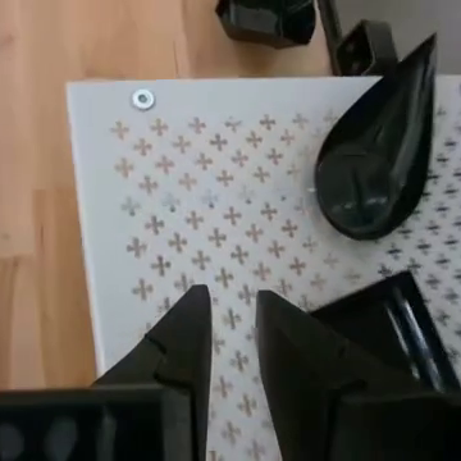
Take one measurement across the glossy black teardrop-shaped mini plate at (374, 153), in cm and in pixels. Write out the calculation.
Physical span ≈ 4.4 cm
Opposite edges: (332, 128), (430, 143)
Span in pixels = √((430 − 332)² + (143 − 128)²) = 99 px
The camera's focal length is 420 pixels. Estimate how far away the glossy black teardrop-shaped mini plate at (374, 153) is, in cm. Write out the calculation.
Depth = focal length × physical span ÷ span in pixels = 420 × 4.4 ÷ 99 = 18.7 cm
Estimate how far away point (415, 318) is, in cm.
16.9
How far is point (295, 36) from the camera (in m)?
0.360
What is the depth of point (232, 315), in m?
0.158
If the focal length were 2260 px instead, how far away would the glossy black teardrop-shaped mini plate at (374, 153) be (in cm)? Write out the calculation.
Depth = focal length × physical span ÷ span in pixels = 2260 × 4.4 ÷ 99 = 100.4 cm
